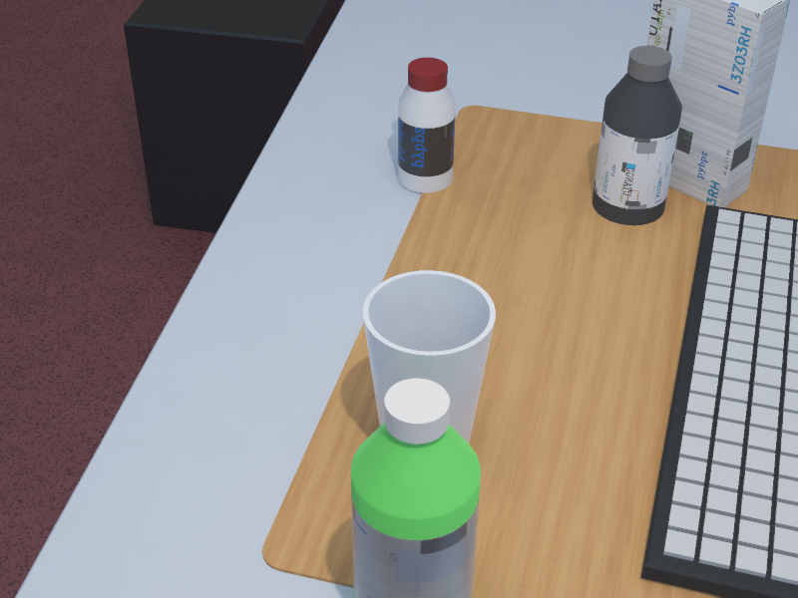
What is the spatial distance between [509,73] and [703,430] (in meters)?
0.48

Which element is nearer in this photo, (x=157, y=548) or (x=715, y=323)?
(x=157, y=548)

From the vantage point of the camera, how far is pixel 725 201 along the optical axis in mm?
939

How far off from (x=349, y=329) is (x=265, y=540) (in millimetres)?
191

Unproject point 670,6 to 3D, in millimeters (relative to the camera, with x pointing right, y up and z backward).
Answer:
(198, 213, -886)

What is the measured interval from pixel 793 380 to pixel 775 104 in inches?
15.27

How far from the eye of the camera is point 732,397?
75.5 cm

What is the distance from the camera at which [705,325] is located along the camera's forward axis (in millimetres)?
808

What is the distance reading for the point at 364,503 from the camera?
575mm

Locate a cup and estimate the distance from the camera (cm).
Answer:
(430, 326), 72.3 cm

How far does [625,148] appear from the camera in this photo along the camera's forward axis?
2.907 ft

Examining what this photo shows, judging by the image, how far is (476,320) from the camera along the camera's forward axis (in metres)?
0.70

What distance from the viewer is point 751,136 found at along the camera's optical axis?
3.014 feet

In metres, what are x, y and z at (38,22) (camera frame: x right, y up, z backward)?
(-0.810, 0.621, -2.733)

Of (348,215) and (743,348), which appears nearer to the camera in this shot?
(743,348)

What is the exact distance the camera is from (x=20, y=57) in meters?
2.60

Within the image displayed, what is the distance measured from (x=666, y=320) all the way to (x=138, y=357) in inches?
46.47

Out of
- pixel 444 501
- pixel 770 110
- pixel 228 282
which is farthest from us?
pixel 770 110
